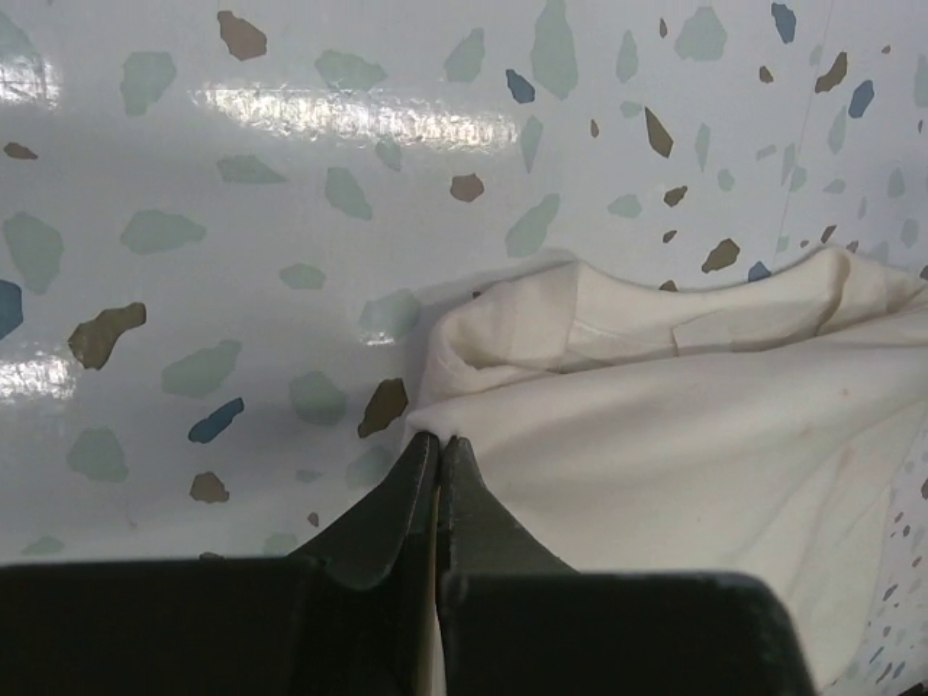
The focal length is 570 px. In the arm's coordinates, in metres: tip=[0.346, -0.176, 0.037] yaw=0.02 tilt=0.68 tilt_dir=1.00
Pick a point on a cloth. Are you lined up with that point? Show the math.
Cloth: at (730, 428)
Going straight down, the gripper lands at: (406, 408)
Error right in the image ≈ 0.101 m
Error up in the image ≈ -0.011 m
Image right, in the arm's axes = (cos(yaw), sin(yaw)) = (cos(0.02), sin(0.02)) = (1.000, 0.020)
Image up, in the arm's axes = (-sin(yaw), cos(yaw)) = (-0.020, 1.000)
Move = error right × image right + error up × image up = 0.101 × (1.000, 0.020) + (-0.011) × (-0.020, 1.000) = (0.101, -0.009) m
Goal = tip + move = (0.346, -0.176) + (0.101, -0.009) = (0.447, -0.185) m
Distance to move = √(0.101² + (-0.009)²) = 0.101 m
Lined up (within 0.02 m)? 0.101 ≥ 0.02, so no
